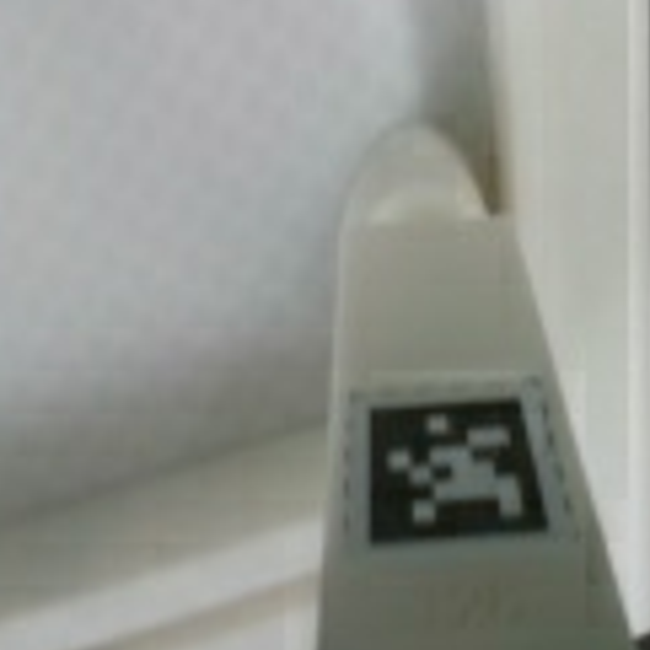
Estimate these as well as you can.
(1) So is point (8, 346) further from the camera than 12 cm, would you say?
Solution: Yep
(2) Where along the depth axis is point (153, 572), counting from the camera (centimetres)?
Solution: 17.2 cm
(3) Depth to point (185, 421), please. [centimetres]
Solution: 19.0 cm
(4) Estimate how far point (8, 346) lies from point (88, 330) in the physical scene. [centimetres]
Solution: 1.6 cm
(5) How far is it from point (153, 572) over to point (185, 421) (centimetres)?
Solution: 2.4 cm
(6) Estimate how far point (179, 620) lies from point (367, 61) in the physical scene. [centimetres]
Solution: 7.4 cm
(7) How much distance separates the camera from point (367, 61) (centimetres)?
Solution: 17.3 cm
